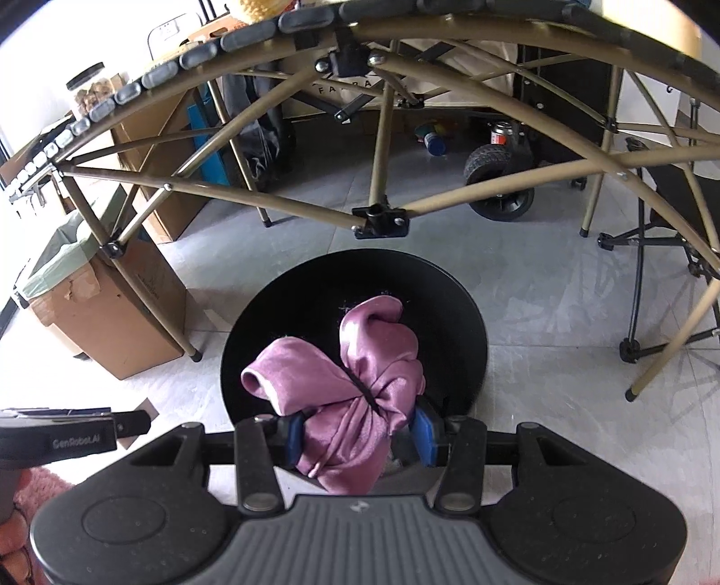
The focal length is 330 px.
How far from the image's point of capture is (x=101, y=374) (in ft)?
2.148

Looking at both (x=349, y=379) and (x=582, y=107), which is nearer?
(x=349, y=379)

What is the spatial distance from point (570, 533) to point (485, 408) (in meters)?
0.478

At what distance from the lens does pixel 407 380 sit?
0.420 ft

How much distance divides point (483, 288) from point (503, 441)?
580 mm

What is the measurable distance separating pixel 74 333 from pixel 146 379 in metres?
0.200

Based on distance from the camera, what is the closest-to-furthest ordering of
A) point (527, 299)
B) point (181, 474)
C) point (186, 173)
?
point (181, 474) → point (186, 173) → point (527, 299)

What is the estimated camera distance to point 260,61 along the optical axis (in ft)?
0.562

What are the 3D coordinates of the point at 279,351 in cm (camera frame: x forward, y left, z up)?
(13.2, 3.3, -1.1)

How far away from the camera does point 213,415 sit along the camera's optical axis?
1.800 ft

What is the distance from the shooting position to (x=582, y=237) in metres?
0.666

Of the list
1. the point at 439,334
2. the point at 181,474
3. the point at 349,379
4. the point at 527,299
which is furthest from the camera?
the point at 527,299

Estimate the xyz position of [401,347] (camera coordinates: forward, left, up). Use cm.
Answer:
(13.7, -1.6, -0.9)

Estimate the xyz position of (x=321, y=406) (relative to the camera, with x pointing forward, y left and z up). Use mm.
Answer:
(123, 15, -30)

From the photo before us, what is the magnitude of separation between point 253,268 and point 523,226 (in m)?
0.658

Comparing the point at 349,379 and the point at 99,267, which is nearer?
the point at 349,379

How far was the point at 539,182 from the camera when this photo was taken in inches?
8.68

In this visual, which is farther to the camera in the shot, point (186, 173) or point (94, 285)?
point (94, 285)

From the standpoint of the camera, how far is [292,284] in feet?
1.074

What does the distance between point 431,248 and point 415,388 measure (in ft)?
2.048

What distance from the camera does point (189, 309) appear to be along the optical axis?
727mm

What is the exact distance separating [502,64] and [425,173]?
1.660 ft

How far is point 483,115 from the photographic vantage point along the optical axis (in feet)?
1.979
